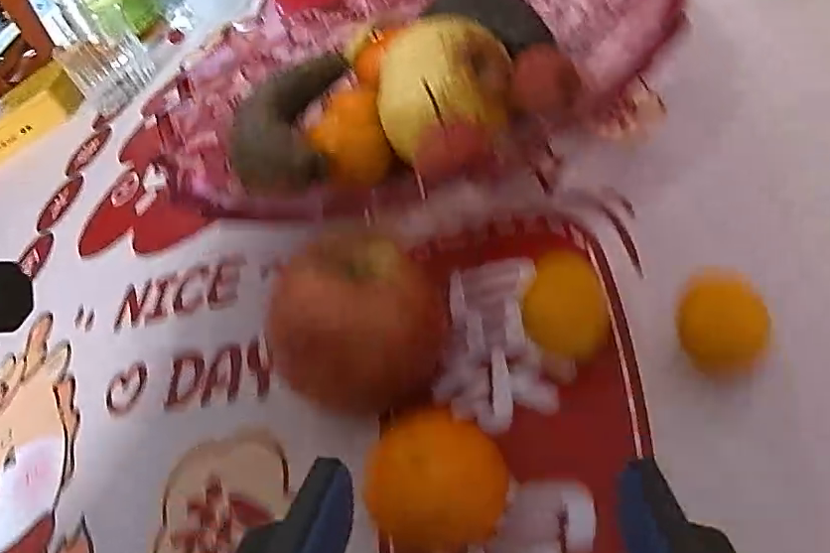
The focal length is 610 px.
Give me the range from the camera to the yellow tissue box near 43,102. (Unit: centimeters) Just the number. 51.4
What's the minimum gripper opening that fits around the apple near 357,322 in centimeters? Just the number. 6.4
